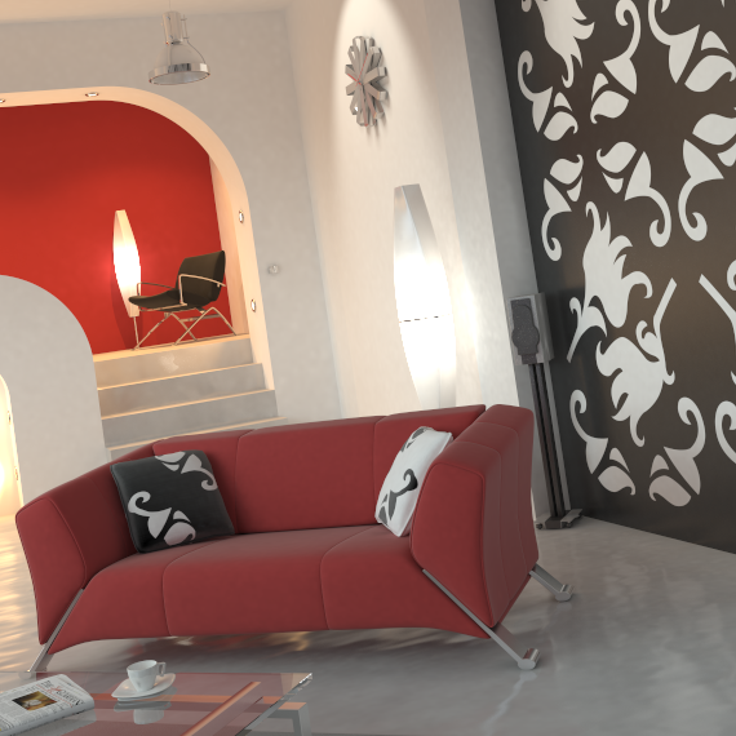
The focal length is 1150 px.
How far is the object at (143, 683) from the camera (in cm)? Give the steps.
Edge pixels: (112, 692), (174, 678)
Actual size ~ 16.7 cm
Apparent size = sqrt((174 - 112)**2 + (692 - 678)**2) = 64 px
Depth = focal length * actual size / apparent size = 1150 * 16.7 / 64 = 300.1 cm
